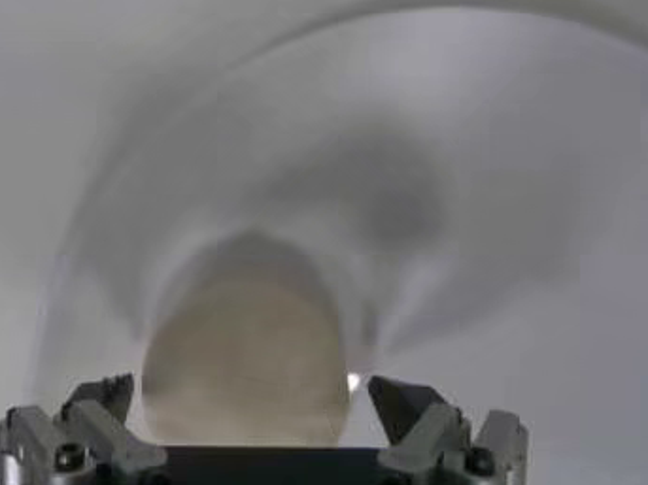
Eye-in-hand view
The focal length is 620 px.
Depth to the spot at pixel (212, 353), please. 9.5 inches
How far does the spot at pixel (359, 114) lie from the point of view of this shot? 9.4 inches
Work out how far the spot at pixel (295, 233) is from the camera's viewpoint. 9.7 inches
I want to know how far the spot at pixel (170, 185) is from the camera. 9.0 inches
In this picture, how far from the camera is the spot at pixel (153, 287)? 9.3 inches
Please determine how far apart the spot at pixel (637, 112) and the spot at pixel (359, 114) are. 3.9 inches
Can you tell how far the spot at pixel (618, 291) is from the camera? 10.2 inches
